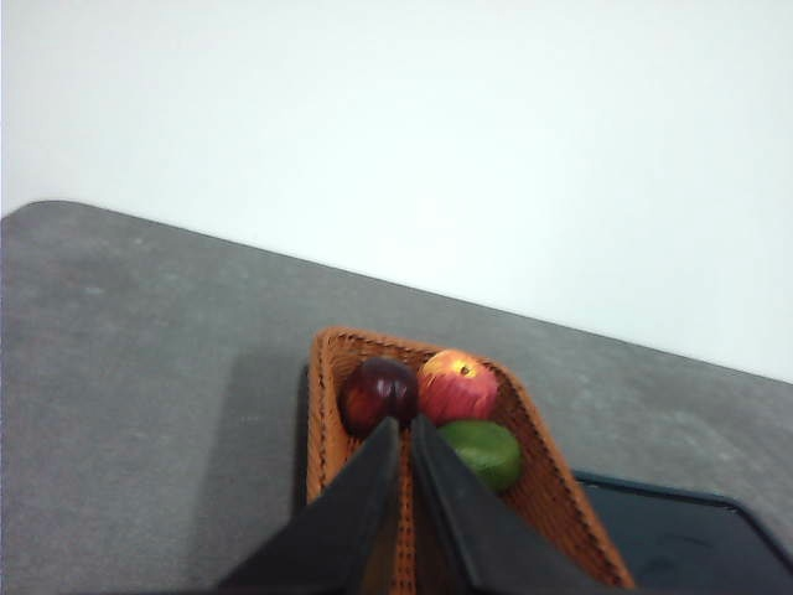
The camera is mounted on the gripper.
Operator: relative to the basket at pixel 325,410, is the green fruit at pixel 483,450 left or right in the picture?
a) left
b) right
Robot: b)
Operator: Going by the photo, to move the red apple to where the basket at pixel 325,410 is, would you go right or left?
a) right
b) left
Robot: b)
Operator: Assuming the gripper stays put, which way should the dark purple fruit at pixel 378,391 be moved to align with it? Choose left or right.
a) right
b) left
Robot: a)
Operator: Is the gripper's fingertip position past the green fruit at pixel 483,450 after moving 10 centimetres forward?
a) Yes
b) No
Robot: b)
